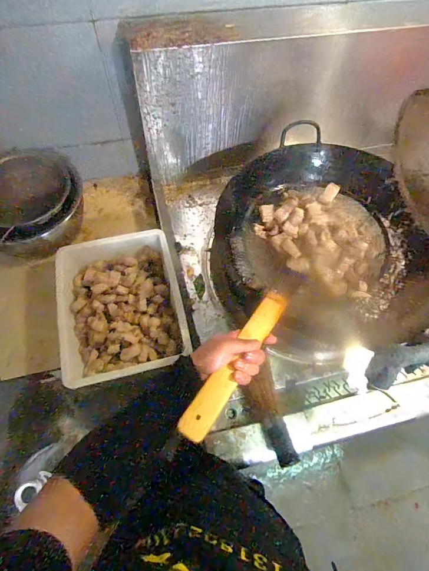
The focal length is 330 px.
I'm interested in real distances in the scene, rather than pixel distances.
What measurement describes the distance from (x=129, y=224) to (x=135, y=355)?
440 mm

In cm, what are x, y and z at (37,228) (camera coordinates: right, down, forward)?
(-44.6, -14.3, 82.6)

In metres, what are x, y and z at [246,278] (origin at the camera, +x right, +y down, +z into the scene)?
(0.073, -0.017, 0.749)

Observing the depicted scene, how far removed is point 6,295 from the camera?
0.836 metres

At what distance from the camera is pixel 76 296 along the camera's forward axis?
83.3 cm

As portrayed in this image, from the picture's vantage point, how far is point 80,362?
0.766 meters

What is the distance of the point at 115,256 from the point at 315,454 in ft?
3.951

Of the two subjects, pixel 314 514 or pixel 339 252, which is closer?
pixel 339 252

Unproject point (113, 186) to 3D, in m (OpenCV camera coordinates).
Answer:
(-0.336, -0.330, 1.092)

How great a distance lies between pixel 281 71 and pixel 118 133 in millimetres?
492

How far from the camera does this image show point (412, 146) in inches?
26.67

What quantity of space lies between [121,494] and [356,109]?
1.299 m

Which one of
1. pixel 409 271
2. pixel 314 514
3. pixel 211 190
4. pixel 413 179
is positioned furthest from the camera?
pixel 314 514

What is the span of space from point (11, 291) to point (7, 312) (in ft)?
0.187

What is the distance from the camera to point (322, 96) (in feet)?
3.585

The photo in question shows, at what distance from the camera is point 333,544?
1.312 meters

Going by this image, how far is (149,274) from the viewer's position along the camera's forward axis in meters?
0.863

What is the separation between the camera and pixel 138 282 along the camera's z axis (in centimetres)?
83.5

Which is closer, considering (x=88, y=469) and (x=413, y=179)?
(x=88, y=469)

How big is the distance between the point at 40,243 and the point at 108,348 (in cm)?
33.8

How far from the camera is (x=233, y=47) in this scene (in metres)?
0.735

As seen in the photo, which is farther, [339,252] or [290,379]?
[290,379]

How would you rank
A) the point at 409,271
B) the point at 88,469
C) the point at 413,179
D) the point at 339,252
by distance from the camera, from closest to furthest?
the point at 88,469, the point at 339,252, the point at 413,179, the point at 409,271
